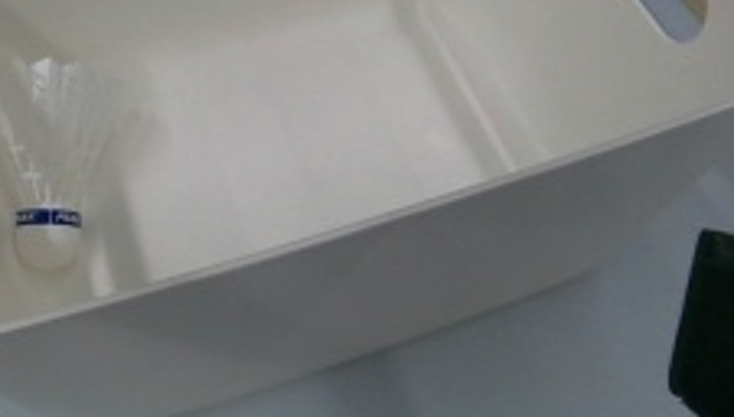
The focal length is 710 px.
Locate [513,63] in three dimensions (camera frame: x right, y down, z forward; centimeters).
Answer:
(6.8, -6.9, 34.9)

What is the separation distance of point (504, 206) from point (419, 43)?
0.206 m

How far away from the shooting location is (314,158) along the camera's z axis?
1.067ft

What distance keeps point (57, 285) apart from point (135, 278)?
0.032 meters

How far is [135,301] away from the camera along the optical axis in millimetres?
137

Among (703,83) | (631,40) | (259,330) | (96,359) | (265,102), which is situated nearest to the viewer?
(96,359)

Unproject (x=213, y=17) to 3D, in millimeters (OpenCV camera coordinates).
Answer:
(-74, -93, 335)

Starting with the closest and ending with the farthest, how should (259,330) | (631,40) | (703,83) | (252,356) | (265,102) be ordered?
(259,330) → (252,356) → (703,83) → (631,40) → (265,102)

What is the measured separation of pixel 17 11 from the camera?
277 mm

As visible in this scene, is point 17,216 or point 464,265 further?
point 17,216

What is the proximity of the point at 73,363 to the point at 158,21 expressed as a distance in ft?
0.680

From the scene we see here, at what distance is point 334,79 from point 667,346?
0.184 m

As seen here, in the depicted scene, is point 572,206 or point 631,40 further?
point 631,40

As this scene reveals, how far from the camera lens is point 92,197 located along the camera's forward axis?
0.993ft

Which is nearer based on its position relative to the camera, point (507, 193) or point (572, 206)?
point (507, 193)

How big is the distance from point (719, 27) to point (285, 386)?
195mm

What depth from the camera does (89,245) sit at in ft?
0.959

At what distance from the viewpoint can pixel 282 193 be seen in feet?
1.032

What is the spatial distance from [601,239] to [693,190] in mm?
118

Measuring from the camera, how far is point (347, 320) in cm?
21.3

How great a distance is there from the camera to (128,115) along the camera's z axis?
32.4cm

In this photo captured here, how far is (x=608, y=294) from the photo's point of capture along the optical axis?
315mm

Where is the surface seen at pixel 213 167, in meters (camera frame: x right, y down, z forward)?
(-0.070, -0.019, 0.317)
